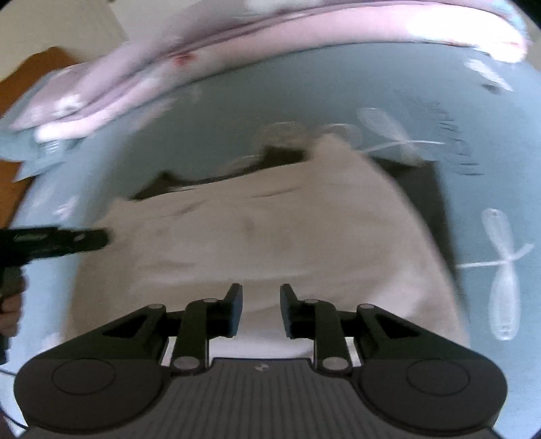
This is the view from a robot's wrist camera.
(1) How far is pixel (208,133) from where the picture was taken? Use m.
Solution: 0.385 meters from the camera.
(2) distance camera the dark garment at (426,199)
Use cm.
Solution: Close to 18.4 centimeters.
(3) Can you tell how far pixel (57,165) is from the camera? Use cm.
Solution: 73.5 centimeters from the camera.
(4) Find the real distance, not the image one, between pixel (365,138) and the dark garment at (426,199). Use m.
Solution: Just about 0.116 meters.
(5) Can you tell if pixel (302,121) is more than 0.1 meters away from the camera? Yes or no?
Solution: Yes
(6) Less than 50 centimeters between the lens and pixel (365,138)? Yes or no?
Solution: Yes
